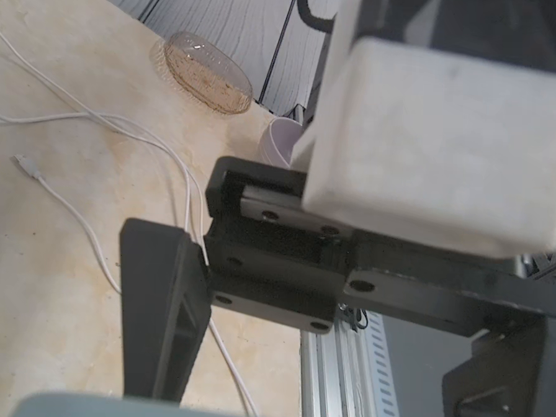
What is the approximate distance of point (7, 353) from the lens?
26.3 cm

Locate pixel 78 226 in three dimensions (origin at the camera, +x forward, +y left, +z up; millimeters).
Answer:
(346, 170, -15)

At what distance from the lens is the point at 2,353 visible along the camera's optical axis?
0.858 ft

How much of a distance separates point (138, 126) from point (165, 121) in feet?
0.15

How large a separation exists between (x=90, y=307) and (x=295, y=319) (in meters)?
0.23

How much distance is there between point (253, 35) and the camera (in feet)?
2.22

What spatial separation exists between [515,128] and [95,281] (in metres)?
0.34

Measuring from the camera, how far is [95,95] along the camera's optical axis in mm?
444

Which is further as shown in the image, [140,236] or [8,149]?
[8,149]

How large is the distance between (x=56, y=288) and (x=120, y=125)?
0.20m

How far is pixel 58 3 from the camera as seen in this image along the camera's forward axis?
0.49 meters

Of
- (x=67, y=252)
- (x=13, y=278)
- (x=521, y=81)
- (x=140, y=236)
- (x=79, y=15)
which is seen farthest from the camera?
(x=79, y=15)

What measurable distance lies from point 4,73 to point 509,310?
44.3 cm

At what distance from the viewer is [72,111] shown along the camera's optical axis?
412mm

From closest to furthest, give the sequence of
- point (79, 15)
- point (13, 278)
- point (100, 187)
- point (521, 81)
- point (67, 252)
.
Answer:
point (521, 81)
point (13, 278)
point (67, 252)
point (100, 187)
point (79, 15)

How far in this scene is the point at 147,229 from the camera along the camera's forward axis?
113 millimetres

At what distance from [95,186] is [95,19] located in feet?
0.85

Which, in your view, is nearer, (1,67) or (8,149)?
(8,149)

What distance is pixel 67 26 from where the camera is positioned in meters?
0.48

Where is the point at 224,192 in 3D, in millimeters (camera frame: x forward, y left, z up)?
(130, 17, 4)

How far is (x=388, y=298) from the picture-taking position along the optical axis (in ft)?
0.42

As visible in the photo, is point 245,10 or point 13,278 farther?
point 245,10

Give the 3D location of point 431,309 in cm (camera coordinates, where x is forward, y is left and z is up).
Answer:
(12.7, -4.6, -2.8)
